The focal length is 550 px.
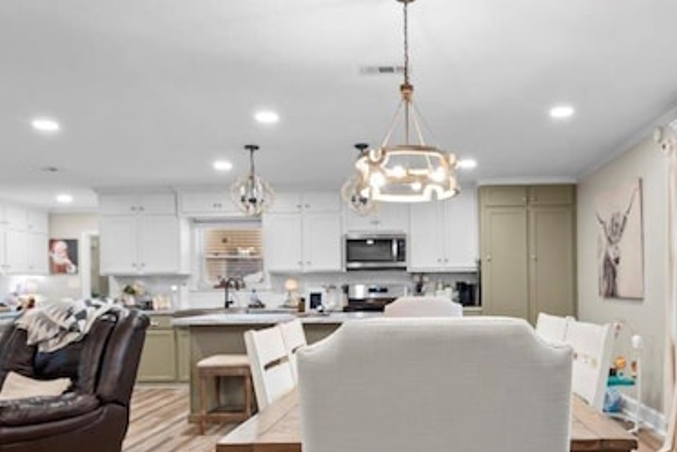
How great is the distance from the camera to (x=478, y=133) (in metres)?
4.54

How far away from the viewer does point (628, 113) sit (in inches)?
153

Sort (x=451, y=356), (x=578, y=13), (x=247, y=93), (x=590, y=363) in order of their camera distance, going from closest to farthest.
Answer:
1. (x=451, y=356)
2. (x=590, y=363)
3. (x=578, y=13)
4. (x=247, y=93)

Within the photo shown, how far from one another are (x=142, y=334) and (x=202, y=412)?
1.58 metres

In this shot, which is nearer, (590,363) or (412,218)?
(590,363)

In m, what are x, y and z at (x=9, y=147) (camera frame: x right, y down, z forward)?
(-2.78, -0.63, 5.36)

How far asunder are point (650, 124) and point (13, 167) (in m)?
5.98

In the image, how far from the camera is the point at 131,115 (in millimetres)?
4312

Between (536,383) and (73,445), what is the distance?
261cm

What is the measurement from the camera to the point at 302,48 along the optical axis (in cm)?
304

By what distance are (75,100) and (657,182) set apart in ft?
13.6

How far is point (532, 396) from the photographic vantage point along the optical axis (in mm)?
935

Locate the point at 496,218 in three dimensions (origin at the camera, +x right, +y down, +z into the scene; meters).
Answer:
(1.83, -0.08, 6.23)

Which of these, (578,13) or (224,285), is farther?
(224,285)

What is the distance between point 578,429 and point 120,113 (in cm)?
382

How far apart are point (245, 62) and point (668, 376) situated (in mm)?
3314

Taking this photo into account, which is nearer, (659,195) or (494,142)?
(659,195)

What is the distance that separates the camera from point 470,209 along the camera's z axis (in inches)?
258

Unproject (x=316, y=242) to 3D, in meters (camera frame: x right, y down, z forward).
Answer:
(-0.23, 0.22, 6.88)

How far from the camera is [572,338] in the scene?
2.18 m

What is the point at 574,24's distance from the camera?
8.54 feet

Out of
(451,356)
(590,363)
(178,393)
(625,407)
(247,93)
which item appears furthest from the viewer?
(178,393)

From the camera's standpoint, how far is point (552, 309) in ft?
19.5
